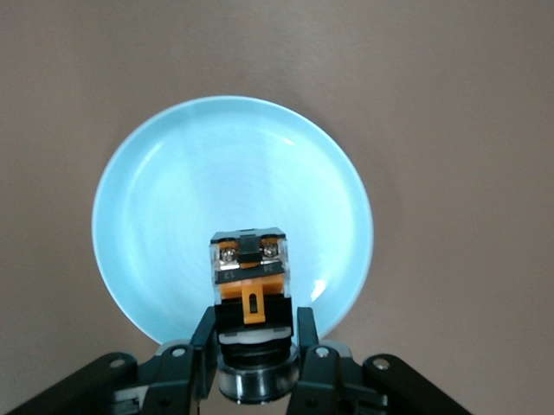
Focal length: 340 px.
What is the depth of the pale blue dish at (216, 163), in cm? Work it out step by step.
Physical span ~ 18.3 cm
Edges: (91, 224), (370, 210)
Apparent span = sqrt((370 - 91)**2 + (224 - 210)**2) = 279 px
Distance = focal length * physical span / apparent span = 340 * 18.3 / 279 = 22.3 cm
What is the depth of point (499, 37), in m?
0.220
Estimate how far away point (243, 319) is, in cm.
13.3
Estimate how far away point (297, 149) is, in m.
0.228
